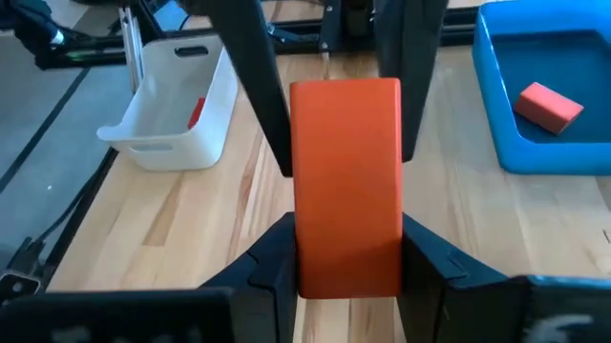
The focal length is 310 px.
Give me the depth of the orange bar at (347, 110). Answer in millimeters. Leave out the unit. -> 83
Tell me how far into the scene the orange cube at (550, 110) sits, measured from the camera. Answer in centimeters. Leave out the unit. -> 36.4
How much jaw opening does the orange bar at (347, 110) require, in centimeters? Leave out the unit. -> 2.9
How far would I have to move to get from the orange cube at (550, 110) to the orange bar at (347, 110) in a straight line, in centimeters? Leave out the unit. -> 39.6
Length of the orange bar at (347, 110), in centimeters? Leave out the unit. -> 6.0
